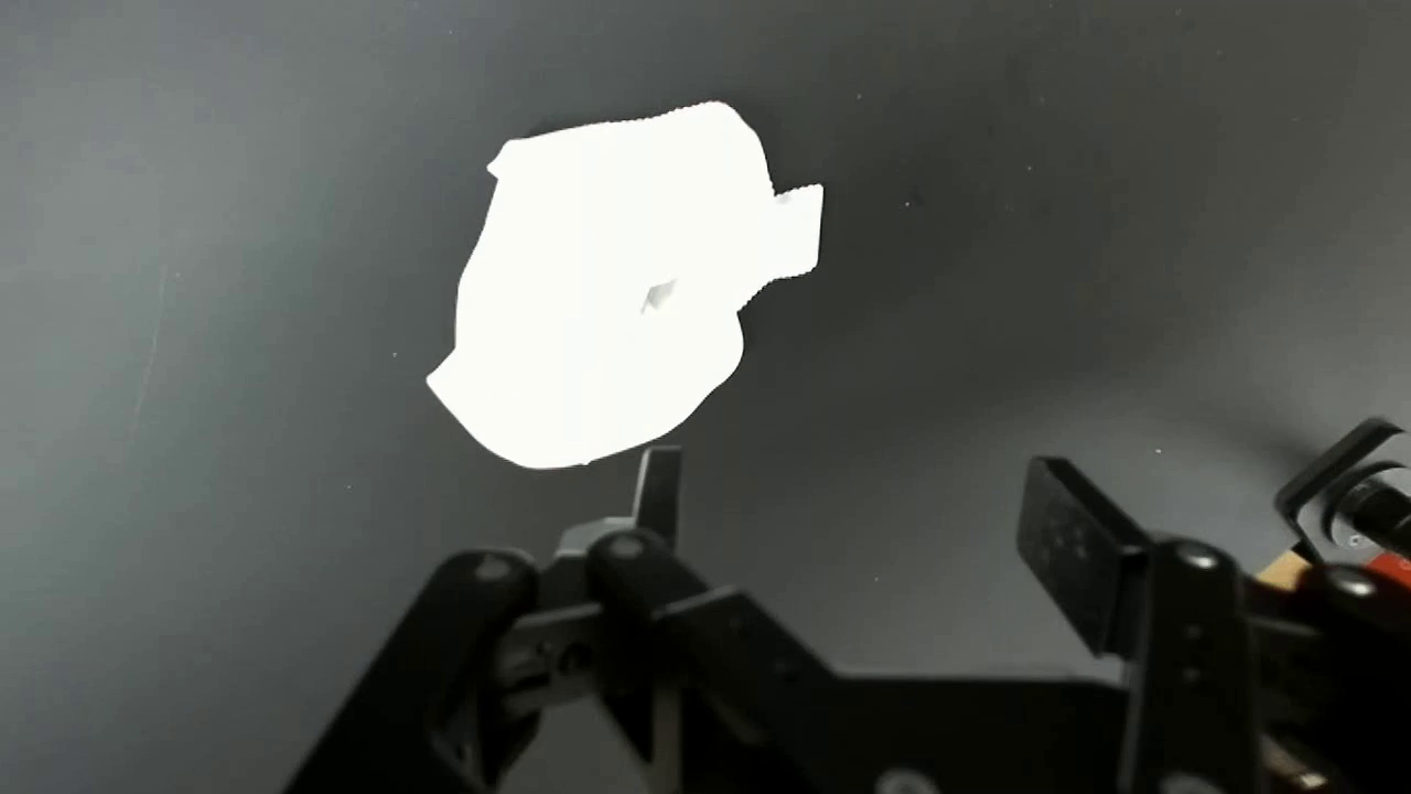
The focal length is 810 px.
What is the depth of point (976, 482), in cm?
43.7
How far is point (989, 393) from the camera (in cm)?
41.6
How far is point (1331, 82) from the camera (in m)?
0.377
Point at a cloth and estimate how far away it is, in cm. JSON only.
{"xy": [601, 288], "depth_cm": 35.3}
